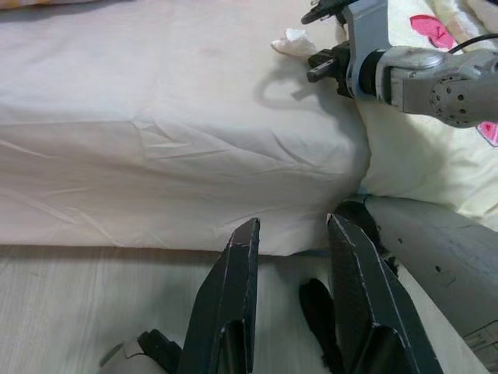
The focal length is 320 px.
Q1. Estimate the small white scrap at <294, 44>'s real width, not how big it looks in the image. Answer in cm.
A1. 4.8

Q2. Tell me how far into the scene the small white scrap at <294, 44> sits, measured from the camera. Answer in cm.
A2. 39.5

